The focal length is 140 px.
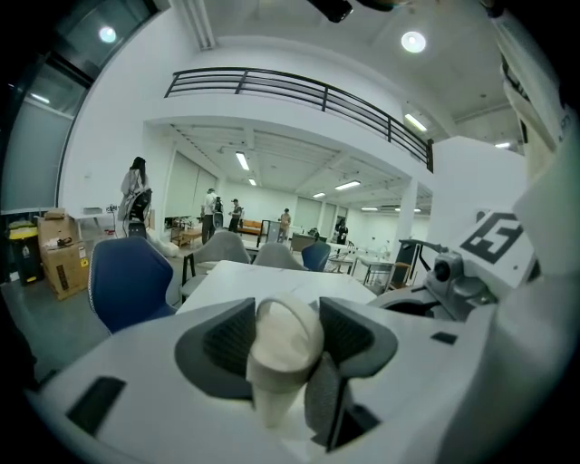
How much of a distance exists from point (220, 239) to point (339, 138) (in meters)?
2.191

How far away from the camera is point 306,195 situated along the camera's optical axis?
205.10 inches

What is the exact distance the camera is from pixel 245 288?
0.430m

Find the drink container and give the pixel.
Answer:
(286,341)

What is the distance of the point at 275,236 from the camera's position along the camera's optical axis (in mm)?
4499

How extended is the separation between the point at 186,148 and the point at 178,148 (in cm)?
30.5

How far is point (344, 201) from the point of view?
17.170ft

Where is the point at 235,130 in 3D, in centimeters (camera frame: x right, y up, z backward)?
(-104.6, 203.6, -225.0)

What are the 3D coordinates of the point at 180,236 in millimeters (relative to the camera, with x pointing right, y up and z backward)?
(-2830, -136, -3074)

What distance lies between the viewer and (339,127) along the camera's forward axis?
178.9 cm

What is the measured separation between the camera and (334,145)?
6.576 feet

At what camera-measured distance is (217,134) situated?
96.44 inches

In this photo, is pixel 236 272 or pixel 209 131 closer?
pixel 236 272

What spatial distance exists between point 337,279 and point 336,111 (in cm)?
281.3

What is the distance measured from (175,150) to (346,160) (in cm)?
411.5

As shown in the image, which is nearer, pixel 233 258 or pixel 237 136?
pixel 233 258

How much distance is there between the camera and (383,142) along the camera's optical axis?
1924 millimetres

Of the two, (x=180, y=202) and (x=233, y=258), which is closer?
(x=233, y=258)
